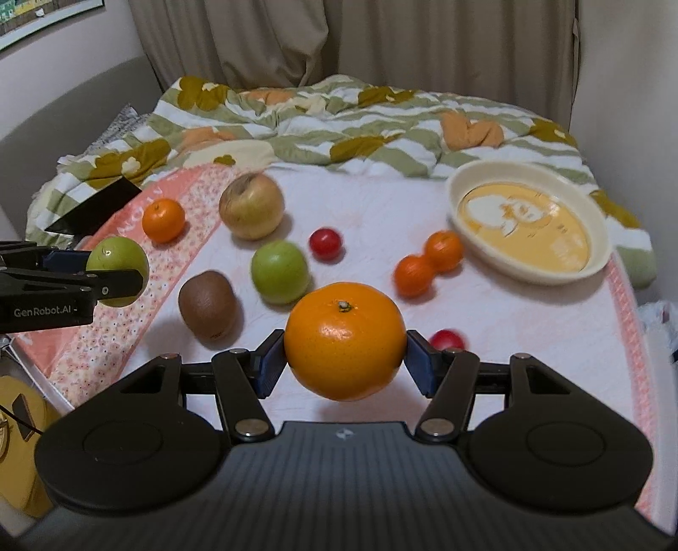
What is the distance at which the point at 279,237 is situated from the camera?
13.22 inches

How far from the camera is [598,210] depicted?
27.9cm

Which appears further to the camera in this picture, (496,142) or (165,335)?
(496,142)

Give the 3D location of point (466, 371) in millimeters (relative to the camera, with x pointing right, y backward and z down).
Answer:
(35, -82, 31)

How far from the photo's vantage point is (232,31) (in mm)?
1108

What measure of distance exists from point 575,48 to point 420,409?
1425mm

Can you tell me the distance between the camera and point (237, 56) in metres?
1.202

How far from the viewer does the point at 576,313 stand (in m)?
0.233

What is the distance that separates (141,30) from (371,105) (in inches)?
54.22

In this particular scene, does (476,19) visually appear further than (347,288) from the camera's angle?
Yes

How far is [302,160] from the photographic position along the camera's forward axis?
80.8 centimetres

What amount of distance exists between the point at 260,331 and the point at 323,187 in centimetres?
21.0

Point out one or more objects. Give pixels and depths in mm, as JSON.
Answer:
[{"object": "kiwi", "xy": [207, 305], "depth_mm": 236}, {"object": "cream oval dish", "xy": [602, 263], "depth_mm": 226}]

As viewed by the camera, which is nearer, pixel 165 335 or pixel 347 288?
pixel 347 288

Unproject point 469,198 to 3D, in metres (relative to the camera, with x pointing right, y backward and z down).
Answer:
(0.146, -0.344, -0.076)

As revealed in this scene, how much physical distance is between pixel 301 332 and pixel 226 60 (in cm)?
158.1

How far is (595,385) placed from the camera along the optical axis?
0.185m

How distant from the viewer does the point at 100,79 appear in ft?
3.181
